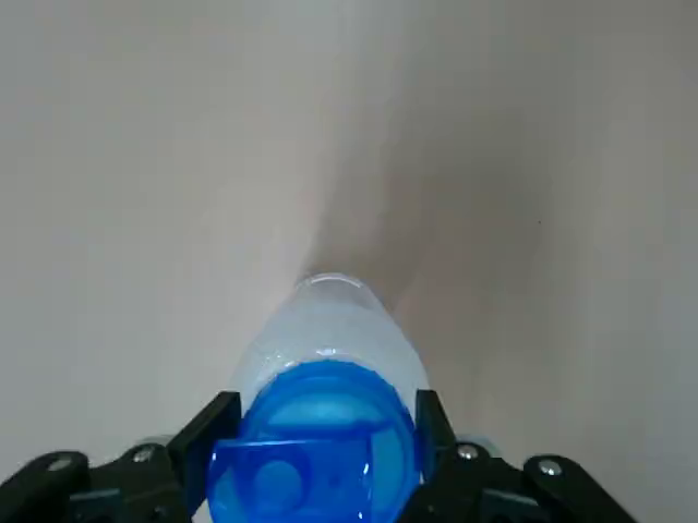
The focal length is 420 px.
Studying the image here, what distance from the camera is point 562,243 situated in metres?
0.37

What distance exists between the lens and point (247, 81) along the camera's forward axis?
36.6cm

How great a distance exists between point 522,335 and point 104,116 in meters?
0.42

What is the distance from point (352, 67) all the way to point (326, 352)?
0.968ft

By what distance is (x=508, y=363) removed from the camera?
14.94 inches

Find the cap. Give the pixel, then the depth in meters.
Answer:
[316,452], 0.126 meters

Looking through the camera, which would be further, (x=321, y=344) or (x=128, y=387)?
(x=128, y=387)

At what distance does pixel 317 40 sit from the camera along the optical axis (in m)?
0.36

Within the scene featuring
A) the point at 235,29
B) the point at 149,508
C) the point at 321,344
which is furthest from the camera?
the point at 235,29

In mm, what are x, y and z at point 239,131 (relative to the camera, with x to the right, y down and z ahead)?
(-97, -119, 368)

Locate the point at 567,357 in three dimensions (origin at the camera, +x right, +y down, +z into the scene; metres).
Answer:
(0.196, 0.082, 0.380)

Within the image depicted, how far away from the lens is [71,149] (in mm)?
369

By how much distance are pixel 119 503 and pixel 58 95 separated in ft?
1.30

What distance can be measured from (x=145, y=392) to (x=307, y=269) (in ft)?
0.60

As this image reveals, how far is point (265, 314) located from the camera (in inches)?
14.81

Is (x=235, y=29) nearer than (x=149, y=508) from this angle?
No

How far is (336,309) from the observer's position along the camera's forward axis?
0.20m

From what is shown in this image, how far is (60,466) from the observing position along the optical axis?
96mm
